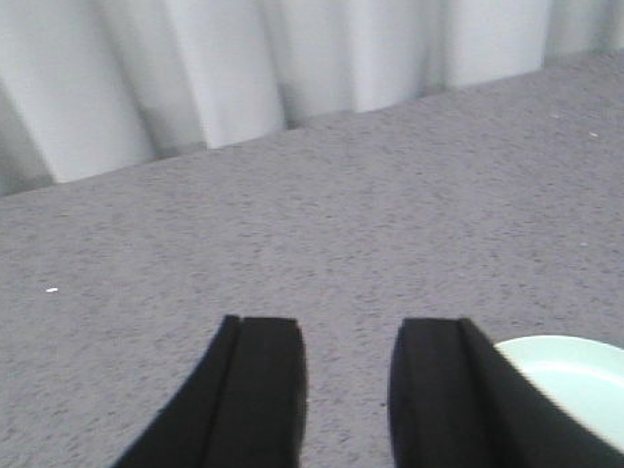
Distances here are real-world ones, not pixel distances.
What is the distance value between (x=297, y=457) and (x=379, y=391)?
342mm

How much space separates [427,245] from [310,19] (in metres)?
0.218

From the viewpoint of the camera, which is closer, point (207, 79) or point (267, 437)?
point (267, 437)

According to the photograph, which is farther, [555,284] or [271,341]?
[555,284]

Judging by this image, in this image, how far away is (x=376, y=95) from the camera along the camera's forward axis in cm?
59.2

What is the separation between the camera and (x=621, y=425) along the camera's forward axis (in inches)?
14.88

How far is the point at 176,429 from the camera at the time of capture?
8.2 cm

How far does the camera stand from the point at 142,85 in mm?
580

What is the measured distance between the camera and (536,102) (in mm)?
580

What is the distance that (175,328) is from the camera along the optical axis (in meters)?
0.472

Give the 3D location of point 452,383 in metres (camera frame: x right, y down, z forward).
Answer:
(0.020, 0.021, 0.095)

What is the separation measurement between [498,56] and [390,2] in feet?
0.409

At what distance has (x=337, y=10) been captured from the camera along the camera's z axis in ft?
1.755

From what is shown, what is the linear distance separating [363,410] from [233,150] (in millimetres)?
273

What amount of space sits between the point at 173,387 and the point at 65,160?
0.236 meters

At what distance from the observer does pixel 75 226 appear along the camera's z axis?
55.0cm

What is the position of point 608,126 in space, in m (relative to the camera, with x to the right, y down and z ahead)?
(0.251, -0.091, 0.548)

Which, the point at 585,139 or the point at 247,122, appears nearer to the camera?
the point at 585,139

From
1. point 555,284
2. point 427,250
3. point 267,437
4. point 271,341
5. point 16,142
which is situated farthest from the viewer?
point 16,142

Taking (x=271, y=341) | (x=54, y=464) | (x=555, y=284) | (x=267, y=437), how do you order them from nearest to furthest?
(x=267, y=437)
(x=271, y=341)
(x=54, y=464)
(x=555, y=284)

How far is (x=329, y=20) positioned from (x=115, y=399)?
13.14 inches

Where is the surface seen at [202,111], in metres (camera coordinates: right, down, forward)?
(-0.092, -0.103, 0.561)

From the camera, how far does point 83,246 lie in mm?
534
